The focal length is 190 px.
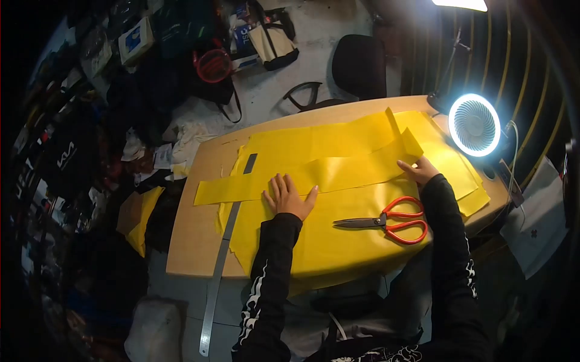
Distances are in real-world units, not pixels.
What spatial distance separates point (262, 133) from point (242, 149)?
4.10 inches

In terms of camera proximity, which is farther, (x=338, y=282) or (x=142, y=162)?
(x=142, y=162)

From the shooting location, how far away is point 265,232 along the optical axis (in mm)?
405

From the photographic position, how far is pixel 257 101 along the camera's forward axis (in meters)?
1.28

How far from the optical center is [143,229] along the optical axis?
3.176ft

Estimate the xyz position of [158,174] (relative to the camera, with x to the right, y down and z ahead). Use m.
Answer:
(-1.204, -0.103, 1.320)

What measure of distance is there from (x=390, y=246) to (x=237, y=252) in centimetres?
34.6

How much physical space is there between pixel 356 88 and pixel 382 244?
41.08 inches

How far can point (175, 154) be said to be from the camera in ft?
4.02

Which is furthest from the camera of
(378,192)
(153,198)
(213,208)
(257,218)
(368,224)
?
(153,198)

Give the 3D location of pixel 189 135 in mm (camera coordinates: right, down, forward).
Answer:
(-879, -420, 1345)

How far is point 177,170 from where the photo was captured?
51.05 inches

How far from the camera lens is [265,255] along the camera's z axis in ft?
1.16

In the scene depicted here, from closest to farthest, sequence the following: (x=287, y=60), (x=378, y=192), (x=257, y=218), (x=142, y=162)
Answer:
(x=378, y=192) < (x=257, y=218) < (x=287, y=60) < (x=142, y=162)

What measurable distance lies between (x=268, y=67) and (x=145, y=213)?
1286 millimetres

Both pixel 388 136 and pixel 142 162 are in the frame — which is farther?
pixel 142 162

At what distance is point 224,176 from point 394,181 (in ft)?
1.66

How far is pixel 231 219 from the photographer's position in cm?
47.3

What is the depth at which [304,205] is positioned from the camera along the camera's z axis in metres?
0.42

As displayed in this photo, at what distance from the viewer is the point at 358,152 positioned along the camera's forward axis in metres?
0.48

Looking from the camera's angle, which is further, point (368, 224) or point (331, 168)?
point (331, 168)

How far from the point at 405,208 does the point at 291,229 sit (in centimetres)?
26.0

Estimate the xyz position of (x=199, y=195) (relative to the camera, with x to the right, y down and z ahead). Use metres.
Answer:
(-0.314, 0.031, 0.559)
